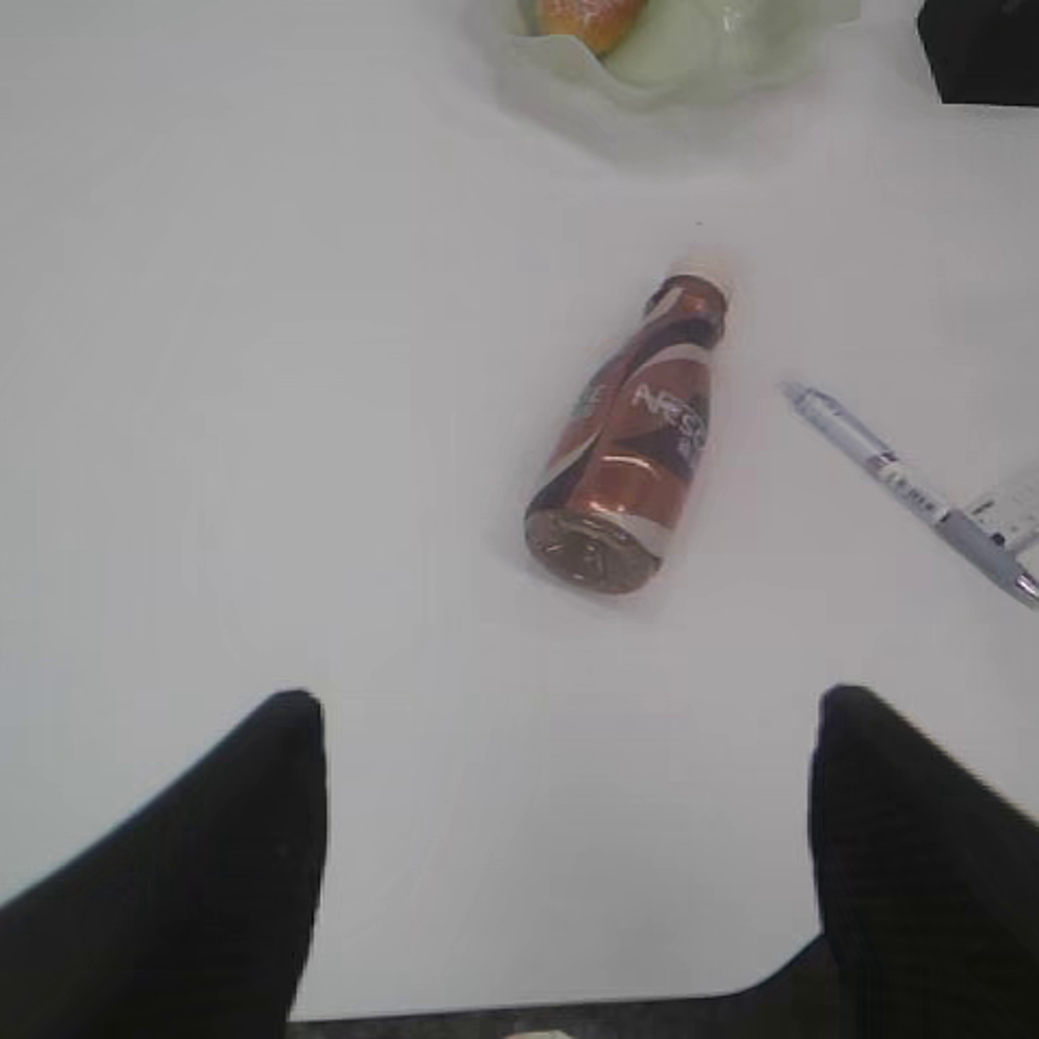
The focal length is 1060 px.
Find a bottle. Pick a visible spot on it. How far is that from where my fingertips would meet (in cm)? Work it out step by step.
Where the fingertips would meet: pixel (570, 764), depth: about 12.0 cm
Bottle: pixel (620, 475), depth: about 40.8 cm
Forward = object depth - fingertip depth = 40.8 - 12.0 = 28.8 cm
Right of the fingertips: about 2.4 cm
Down from the fingertips: about -3.5 cm
Distance = sqrt(forward^2 + right^2 + down^2) = sqrt(28.8^2 + 2.4^2 + (-3.5)^2) = 29.1 cm
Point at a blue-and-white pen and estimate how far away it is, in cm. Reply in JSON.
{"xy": [840, 427], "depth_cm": 49.2}
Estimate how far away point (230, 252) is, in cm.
50.7
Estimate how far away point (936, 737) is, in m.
0.436
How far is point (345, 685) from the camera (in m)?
0.416
